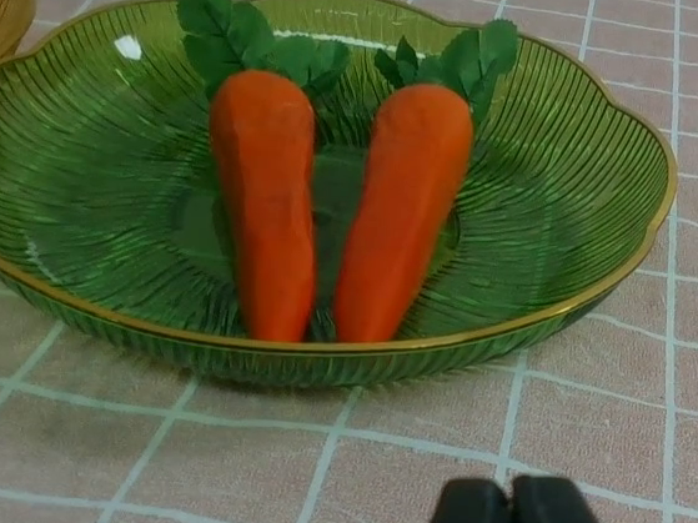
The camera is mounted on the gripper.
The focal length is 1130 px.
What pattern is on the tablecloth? It has a grid of pale lines on a pinkish background.
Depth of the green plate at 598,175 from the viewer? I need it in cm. 43.5 centimetres
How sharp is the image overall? Somewhat soft, low detail
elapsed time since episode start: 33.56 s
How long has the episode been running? The episode has been running for 33.56 s.
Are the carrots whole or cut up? Whole, with leaves attached
